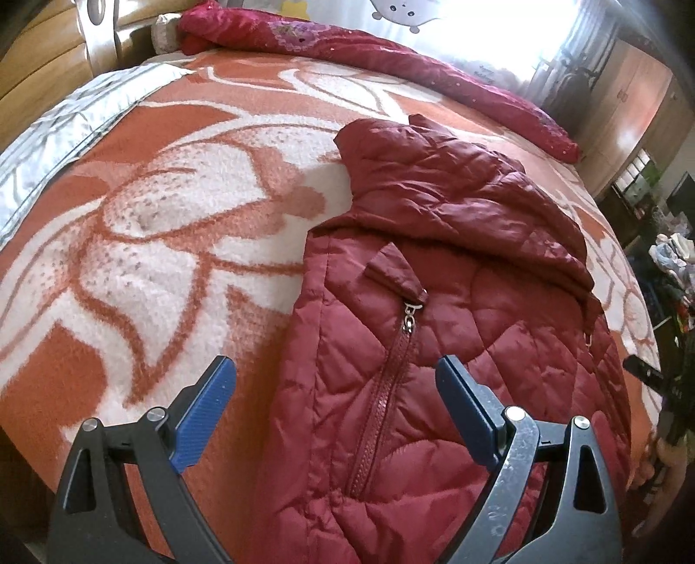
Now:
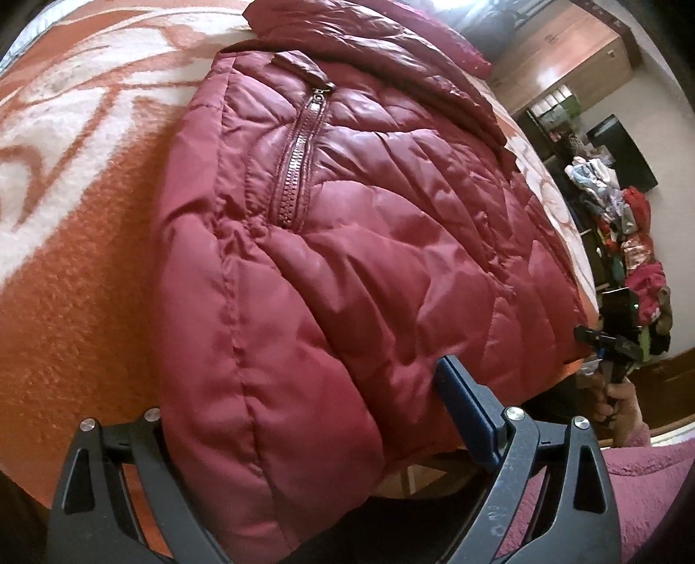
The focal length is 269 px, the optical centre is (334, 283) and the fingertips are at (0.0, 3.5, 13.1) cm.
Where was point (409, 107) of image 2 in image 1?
[500, 304]
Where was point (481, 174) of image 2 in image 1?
[556, 365]
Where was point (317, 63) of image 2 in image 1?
[412, 261]
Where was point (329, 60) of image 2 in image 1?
[424, 244]
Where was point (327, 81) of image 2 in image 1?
[420, 292]
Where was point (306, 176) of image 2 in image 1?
[379, 449]
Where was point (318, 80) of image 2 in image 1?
[411, 295]
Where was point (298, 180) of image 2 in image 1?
[371, 459]
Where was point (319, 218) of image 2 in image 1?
[380, 492]
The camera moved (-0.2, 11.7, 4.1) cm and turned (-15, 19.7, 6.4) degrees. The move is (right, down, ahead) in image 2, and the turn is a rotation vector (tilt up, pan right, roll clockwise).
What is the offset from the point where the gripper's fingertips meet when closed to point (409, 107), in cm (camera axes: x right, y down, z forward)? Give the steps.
In image 1: (500, 304)
Lens distortion: too large to triangulate
Depth by eye ~ 22.1 cm
Right of the camera ~ 7.6 cm
Down from the camera ~ -17.8 cm
Offset = (right, down, depth) - fingertips = (7.6, -17.8, 22.1) - (0.0, 3.5, 13.1) = (7.6, -21.3, 9.0) cm
Is that point where the fingertips would close? no
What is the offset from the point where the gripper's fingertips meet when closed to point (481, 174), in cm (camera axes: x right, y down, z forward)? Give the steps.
In image 1: (556, 365)
Lens distortion: too large to triangulate
Depth by eye ~ 23.8 cm
Right of the camera ~ 15.7 cm
Down from the camera ~ -11.6 cm
Offset = (right, down, depth) - fingertips = (15.7, -11.6, 23.8) - (0.0, 3.5, 13.1) = (15.7, -15.1, 10.7) cm
Is that point where the fingertips would close? no
